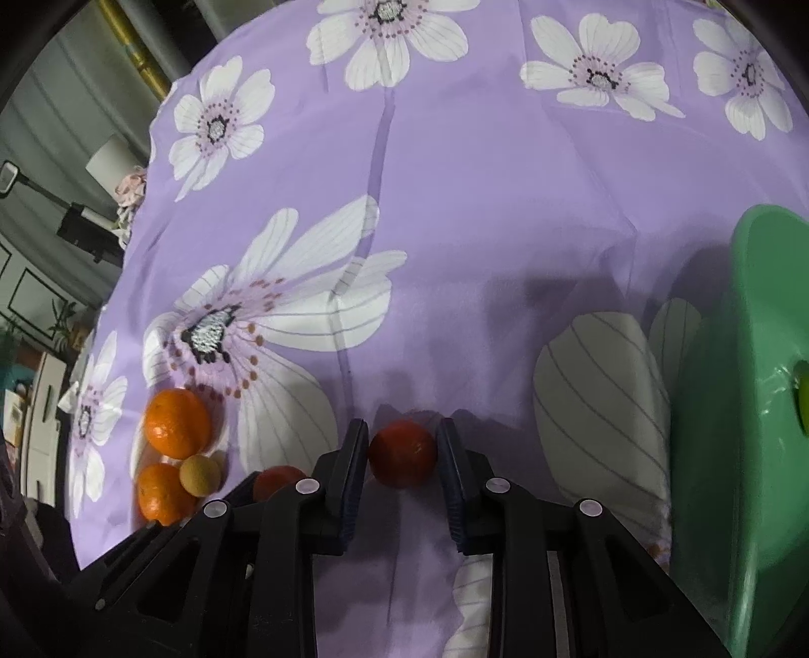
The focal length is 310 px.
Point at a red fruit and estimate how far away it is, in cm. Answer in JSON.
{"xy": [403, 453], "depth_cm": 10.5}
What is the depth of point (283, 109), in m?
0.327
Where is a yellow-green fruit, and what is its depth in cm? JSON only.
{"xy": [200, 476], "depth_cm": 13.8}
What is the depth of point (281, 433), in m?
0.153
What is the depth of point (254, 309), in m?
0.162
